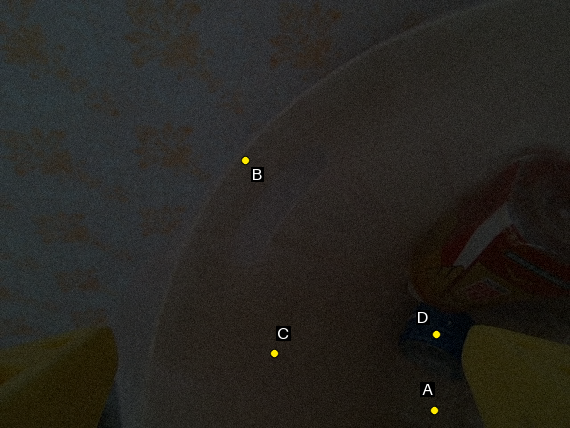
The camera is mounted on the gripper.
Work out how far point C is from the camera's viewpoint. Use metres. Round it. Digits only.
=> 0.23
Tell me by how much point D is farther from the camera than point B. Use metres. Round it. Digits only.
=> 0.11
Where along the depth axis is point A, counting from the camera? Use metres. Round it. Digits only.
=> 0.30
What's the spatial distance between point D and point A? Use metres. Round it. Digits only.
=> 0.07
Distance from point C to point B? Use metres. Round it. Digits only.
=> 0.13
